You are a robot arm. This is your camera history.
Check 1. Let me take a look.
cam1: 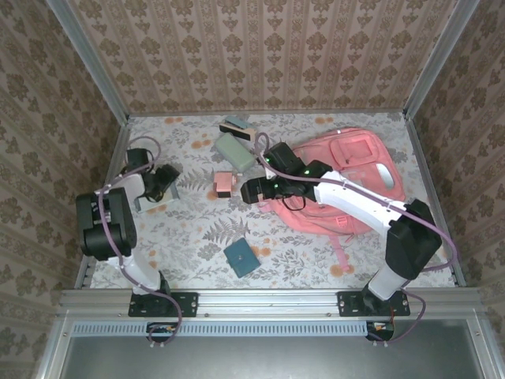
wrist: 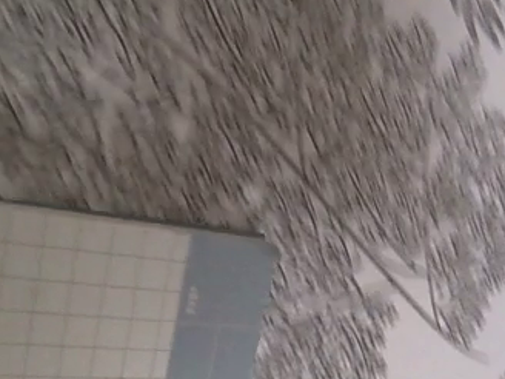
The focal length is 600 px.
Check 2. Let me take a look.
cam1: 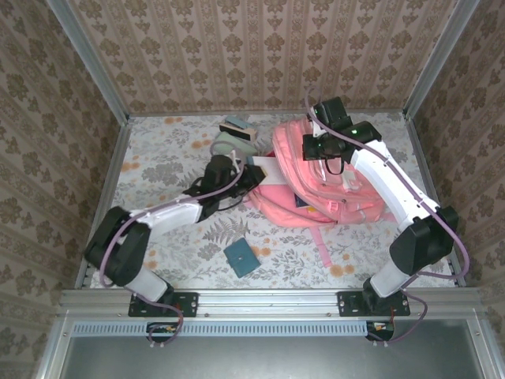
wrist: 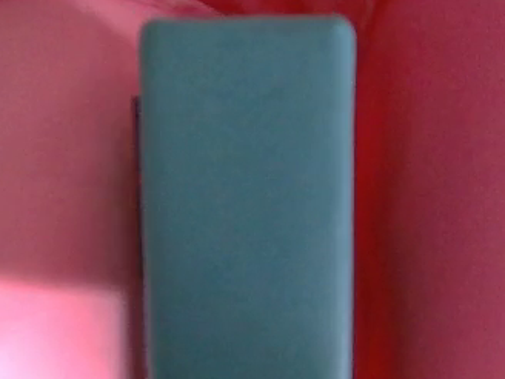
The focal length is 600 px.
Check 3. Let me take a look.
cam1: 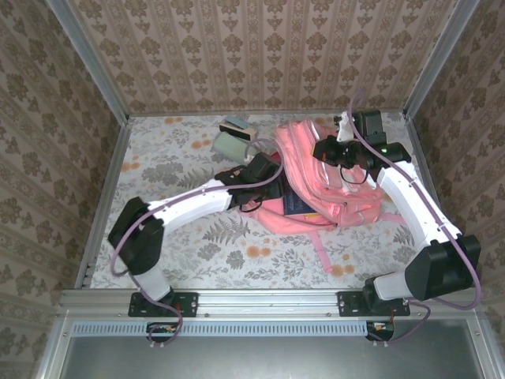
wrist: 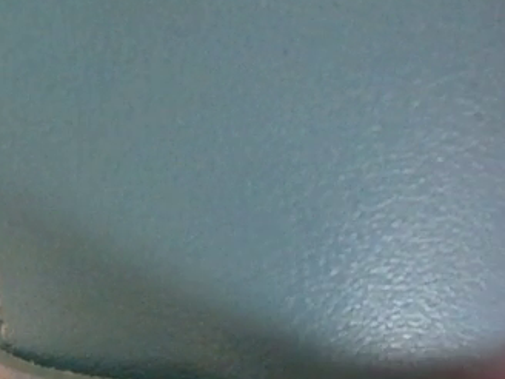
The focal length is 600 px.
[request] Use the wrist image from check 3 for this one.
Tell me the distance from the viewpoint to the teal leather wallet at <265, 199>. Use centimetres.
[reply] Approximately 5.0cm.
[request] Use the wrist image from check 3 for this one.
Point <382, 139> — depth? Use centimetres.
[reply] 5.0cm, roughly.
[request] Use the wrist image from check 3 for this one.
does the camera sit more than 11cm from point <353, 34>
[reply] no
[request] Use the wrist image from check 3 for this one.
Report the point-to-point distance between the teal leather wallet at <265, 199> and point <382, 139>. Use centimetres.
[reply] Around 1.1cm, point to point.
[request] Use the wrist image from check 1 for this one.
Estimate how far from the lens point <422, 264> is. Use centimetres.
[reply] It's roughly 13.9cm from the lens.
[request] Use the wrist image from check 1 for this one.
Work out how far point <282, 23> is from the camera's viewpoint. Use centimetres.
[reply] Looks like 11.8cm.
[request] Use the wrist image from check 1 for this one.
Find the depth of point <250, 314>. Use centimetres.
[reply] Point <250, 314> sits about 11.8cm away.
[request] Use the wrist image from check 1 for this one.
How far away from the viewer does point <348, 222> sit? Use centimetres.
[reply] It's about 12.8cm away.
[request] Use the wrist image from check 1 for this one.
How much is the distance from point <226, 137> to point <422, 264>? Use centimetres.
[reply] 5.7cm or so.
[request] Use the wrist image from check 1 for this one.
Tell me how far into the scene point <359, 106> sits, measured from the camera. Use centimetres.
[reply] Looks like 12.7cm.
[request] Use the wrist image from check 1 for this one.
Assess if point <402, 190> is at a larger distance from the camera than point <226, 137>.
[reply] yes
